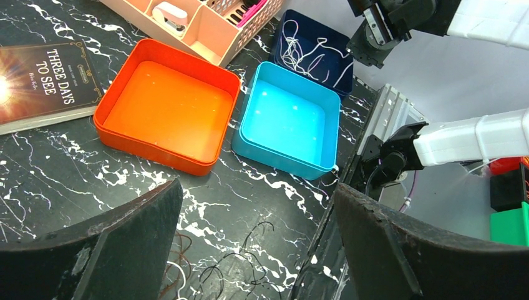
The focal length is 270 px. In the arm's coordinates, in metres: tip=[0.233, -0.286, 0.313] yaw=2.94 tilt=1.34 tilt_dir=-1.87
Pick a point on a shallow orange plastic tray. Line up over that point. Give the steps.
Shallow orange plastic tray: at (164, 110)
Where the gripper would land: (184, 245)
Error right in the image ≈ -0.060 m
Error up in the image ≈ 0.219 m
Image right, in the arm's axes = (cos(yaw), sin(yaw)) = (cos(2.94), sin(2.94)) = (-0.980, 0.200)
Image up, in the arm's axes = (-sin(yaw), cos(yaw)) = (-0.200, -0.980)
Move = error right × image right + error up × image up = -0.060 × (-0.980, 0.200) + 0.219 × (-0.200, -0.980) = (0.015, -0.227) m
Goal = tip + move = (0.233, -0.286) + (0.015, -0.227) = (0.248, -0.513) m
Distance to move = √(0.015² + (-0.227)²) = 0.227 m
Lined up before moving (within 0.02 m)? 0.227 ≥ 0.02, so no
